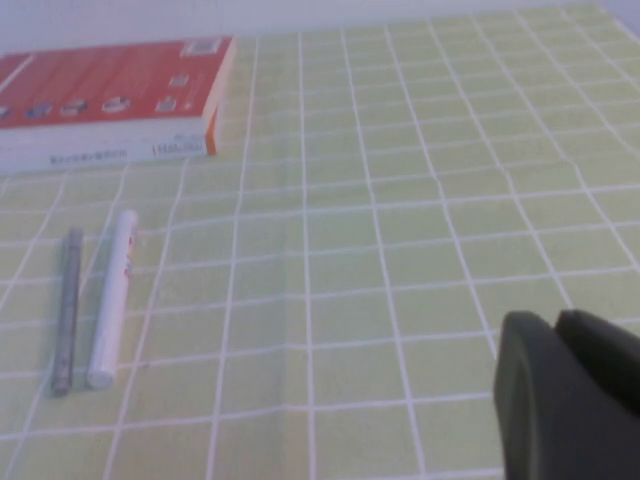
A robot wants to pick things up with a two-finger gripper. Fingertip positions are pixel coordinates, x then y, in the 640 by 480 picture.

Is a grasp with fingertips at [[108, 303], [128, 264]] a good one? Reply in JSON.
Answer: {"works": false, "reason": "too_narrow"}

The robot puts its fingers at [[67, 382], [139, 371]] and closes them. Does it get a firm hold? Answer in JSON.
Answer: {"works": false, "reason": "off_balance"}

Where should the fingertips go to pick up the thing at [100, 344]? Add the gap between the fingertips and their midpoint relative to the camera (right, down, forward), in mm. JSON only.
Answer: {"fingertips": [[87, 294], [148, 284]], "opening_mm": 37, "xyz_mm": [-118, 26, 370]}

